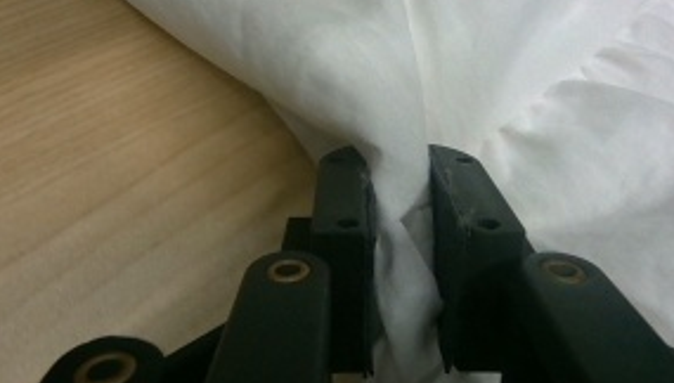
Looking at this photo, what's the depth of the spot at pixel [483, 235]?
Its depth is about 7.3 cm.
Looking at this photo, what's the depth of the spot at pixel [398, 190]?
Its depth is about 9.6 cm.
Looking at this photo, what's the depth of the spot at pixel [485, 320]?
Its depth is about 7.7 cm.
Looking at this photo, what's the depth of the spot at pixel [523, 164]?
Its depth is about 12.2 cm.
Looking at this photo, what's the depth of the spot at pixel [642, 34]?
Its depth is about 16.9 cm.
